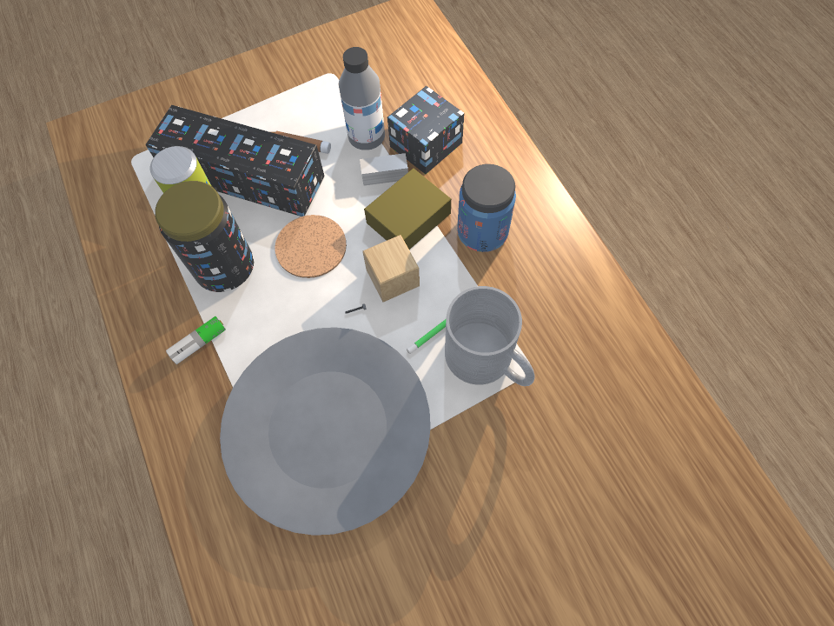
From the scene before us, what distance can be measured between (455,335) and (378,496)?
8.22 inches

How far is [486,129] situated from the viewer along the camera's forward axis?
89.6 cm

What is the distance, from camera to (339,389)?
73.8 centimetres

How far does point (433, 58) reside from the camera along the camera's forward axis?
0.954 meters

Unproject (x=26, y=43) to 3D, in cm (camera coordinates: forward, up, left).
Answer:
(213.3, 90.9, 131.6)

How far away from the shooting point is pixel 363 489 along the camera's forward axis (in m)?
0.685

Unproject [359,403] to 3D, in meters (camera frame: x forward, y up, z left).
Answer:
(0.730, -0.105, 0.067)

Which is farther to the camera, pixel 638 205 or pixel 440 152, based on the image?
pixel 638 205

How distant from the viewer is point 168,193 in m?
0.697

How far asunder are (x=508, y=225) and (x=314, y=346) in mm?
278

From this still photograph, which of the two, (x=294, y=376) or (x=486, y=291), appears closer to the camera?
(x=486, y=291)

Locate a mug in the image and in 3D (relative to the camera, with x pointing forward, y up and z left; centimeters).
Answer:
[485, 332], at (76.3, -2.4, -8.2)

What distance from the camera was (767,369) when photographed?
5.242 feet

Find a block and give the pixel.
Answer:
(392,268)

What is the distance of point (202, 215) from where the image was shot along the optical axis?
68.4cm

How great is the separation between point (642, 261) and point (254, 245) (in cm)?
123.2

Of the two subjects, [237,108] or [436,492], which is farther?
[237,108]

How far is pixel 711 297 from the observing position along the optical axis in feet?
5.525

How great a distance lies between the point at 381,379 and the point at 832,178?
5.649 ft
